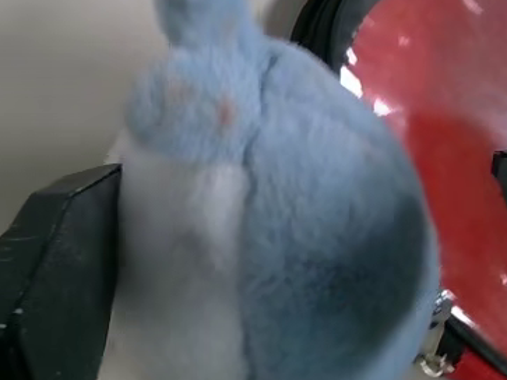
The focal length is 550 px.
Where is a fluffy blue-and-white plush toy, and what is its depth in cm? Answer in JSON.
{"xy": [280, 267], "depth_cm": 8.0}
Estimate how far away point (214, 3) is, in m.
0.088
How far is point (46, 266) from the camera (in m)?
0.066
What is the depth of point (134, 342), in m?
0.090
